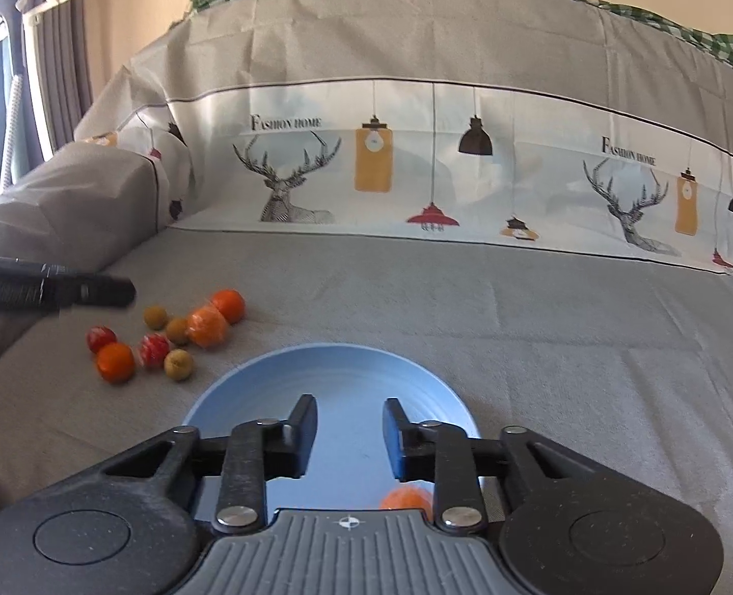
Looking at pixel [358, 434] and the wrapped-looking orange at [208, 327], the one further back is the wrapped-looking orange at [208, 327].
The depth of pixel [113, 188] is 42.2 cm.
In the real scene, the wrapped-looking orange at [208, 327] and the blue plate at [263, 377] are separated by 8.6 cm, point to point.
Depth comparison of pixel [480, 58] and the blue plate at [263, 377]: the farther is pixel [480, 58].
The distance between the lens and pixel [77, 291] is 16.9 cm.
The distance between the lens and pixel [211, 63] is 56.3 cm.
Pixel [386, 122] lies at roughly 57.8 cm from the camera.
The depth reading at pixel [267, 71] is 56.4 cm.
